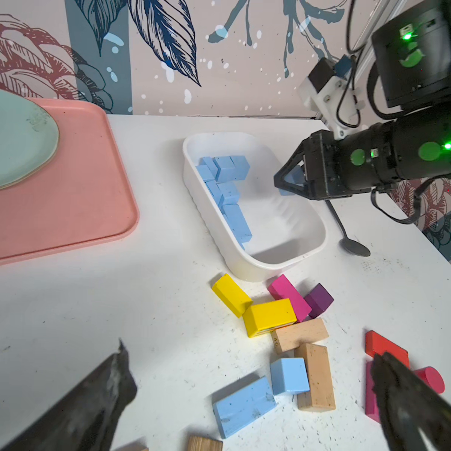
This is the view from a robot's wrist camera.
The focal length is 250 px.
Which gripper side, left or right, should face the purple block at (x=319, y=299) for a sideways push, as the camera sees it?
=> right
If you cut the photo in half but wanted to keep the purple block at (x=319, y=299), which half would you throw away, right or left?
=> left
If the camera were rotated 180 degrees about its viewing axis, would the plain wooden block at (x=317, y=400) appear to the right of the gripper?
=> no
